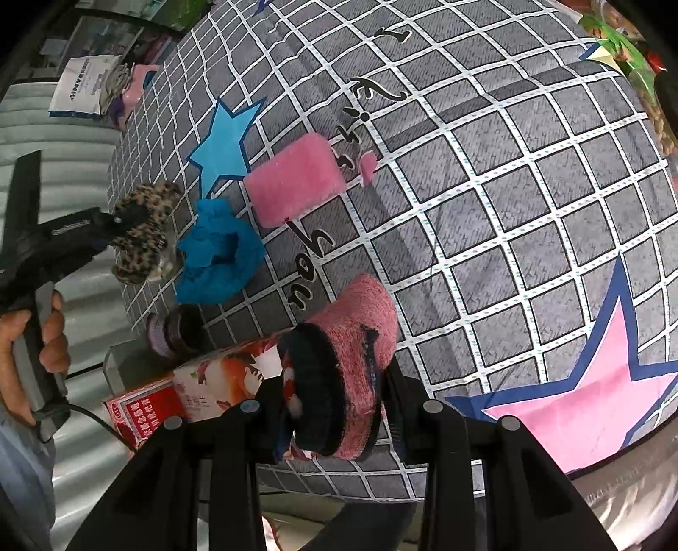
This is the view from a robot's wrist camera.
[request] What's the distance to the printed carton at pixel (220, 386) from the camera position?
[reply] ~177 mm
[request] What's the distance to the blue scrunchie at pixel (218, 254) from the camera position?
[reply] ~200 mm
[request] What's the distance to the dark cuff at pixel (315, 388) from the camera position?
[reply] ~78 mm
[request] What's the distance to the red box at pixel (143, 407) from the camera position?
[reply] ~189 mm
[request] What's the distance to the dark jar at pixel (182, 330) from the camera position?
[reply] ~250 mm
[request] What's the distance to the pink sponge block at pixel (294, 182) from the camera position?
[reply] ~170 mm
